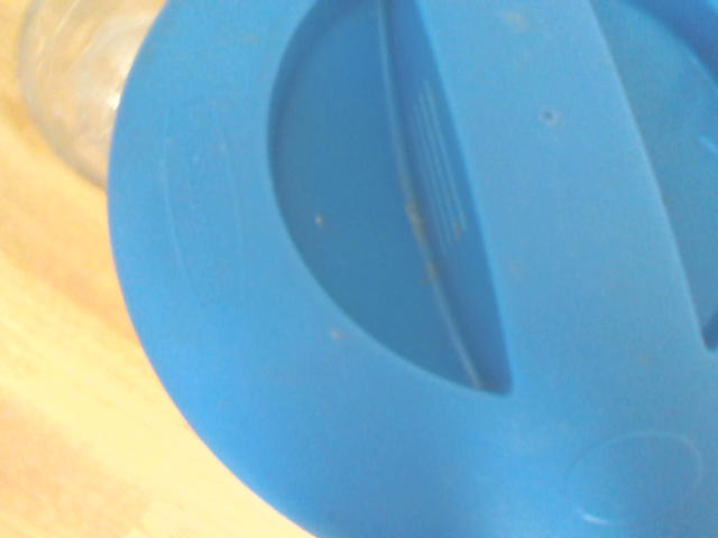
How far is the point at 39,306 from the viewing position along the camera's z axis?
1.137 feet

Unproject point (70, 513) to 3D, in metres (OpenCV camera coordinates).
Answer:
(-0.151, 0.131, 0.357)

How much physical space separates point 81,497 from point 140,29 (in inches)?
9.53

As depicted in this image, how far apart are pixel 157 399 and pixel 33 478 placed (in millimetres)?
72

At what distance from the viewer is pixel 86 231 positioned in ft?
1.139

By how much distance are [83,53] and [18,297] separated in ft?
0.413

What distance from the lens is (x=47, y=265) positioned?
0.345 m

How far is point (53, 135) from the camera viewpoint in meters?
0.339

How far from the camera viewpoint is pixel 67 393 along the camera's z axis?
0.354 metres

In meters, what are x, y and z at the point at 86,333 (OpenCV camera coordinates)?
(-0.141, 0.036, 0.353)

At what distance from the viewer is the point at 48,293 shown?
347 mm

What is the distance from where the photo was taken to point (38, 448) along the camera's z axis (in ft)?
1.156

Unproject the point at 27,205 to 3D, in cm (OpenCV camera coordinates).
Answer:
(-16.5, -2.8, 34.1)

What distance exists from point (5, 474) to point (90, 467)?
4.1 centimetres

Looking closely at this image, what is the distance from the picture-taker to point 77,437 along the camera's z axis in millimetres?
358

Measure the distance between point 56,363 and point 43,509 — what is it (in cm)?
7.6

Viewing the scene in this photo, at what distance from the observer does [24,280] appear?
34.4 centimetres

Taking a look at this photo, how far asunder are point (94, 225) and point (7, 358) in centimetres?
7.9
